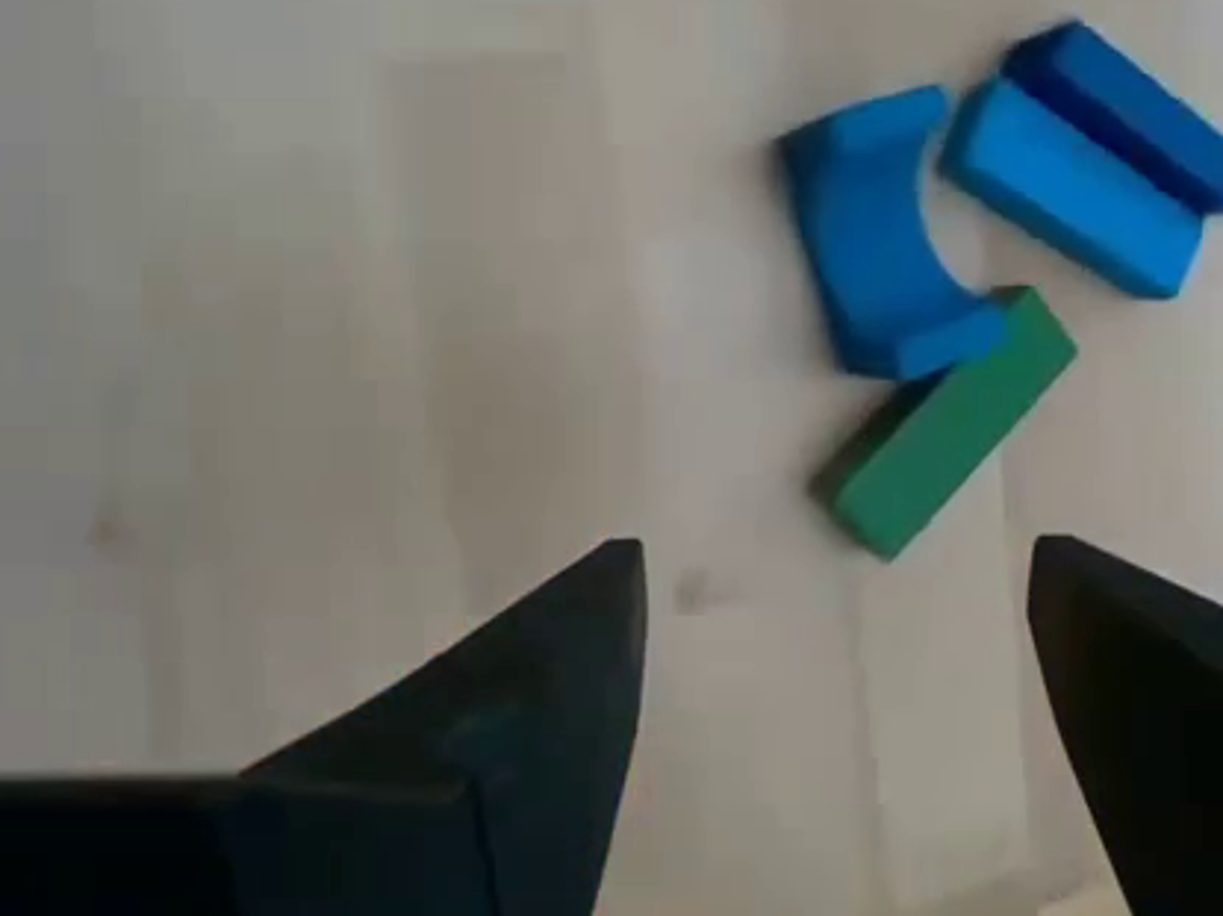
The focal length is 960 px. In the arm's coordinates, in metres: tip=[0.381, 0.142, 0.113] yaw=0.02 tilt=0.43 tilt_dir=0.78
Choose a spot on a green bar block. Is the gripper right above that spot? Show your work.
Green bar block: pixel (903, 466)
Going straight down, the gripper lands at: (635, 486)
Offset right in the image: about 0.063 m
Offset up in the image: about 0.004 m
Image right, in the arm's axes = (cos(yaw), sin(yaw)) = (cos(0.02), sin(0.02)) = (1.000, 0.020)
Image up, in the arm's axes = (-sin(yaw), cos(yaw)) = (-0.020, 1.000)
Move = offset right * image right + offset up * image up = 0.063 * (1.000, 0.020) + 0.004 * (-0.020, 1.000) = (0.063, 0.005) m
Target = tip + move = (0.381, 0.142) + (0.063, 0.005) = (0.444, 0.147) m
Distance to move = sqrt(0.063^2 + 0.005^2) = 0.063 m
Lined up (within 0.02 m)? 0.063 >= 0.02, so no
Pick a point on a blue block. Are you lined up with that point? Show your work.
Blue block: pixel (1027, 163)
Going straight down, the gripper lands at: (635, 486)
Offset right in the image: about 0.096 m
Offset up in the image: about 0.077 m
Image right, in the arm's axes = (cos(yaw), sin(yaw)) = (cos(0.02), sin(0.02)) = (1.000, 0.020)
Image up, in the arm's axes = (-sin(yaw), cos(yaw)) = (-0.020, 1.000)
Move = offset right * image right + offset up * image up = 0.096 * (1.000, 0.020) + 0.077 * (-0.020, 1.000) = (0.094, 0.079) m
Target = tip + move = (0.381, 0.142) + (0.094, 0.079) = (0.475, 0.221) m
Distance to move = sqrt(0.094^2 + 0.079^2) = 0.123 m
Lined up (within 0.02 m)? 0.123 >= 0.02, so no
